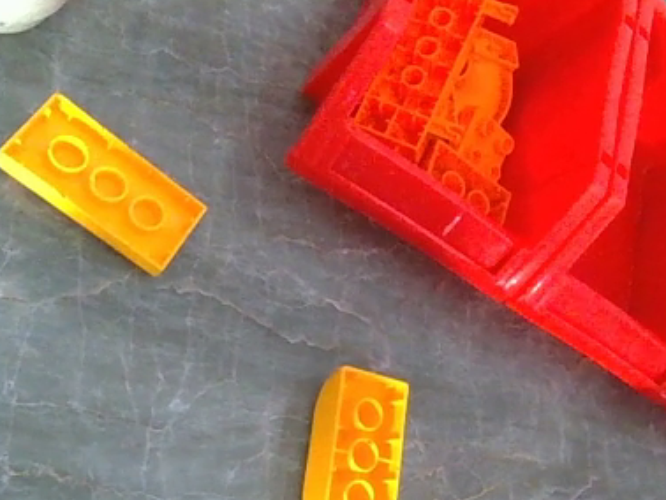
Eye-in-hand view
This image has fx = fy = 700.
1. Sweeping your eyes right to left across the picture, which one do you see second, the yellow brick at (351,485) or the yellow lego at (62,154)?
the yellow lego
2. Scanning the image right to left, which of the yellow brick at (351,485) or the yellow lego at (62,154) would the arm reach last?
the yellow lego
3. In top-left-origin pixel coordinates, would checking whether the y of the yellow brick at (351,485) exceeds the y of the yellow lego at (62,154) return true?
yes
